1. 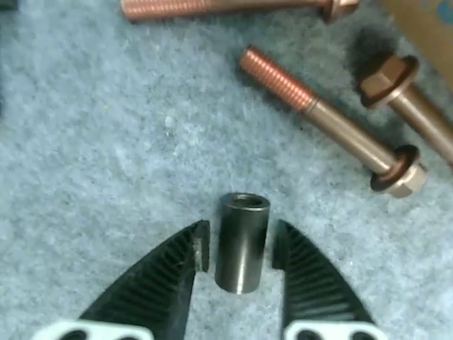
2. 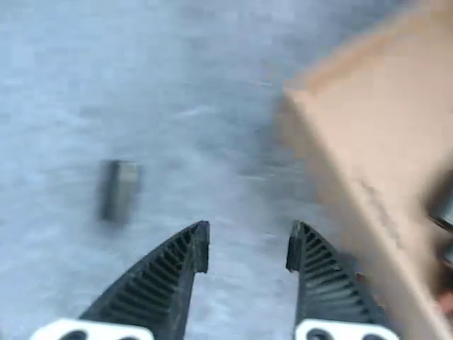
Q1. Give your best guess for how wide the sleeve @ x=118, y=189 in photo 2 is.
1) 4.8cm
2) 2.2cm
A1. 2

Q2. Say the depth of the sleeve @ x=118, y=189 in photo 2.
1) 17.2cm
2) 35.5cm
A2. 1

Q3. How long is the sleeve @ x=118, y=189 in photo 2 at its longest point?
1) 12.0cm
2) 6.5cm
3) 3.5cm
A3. 3

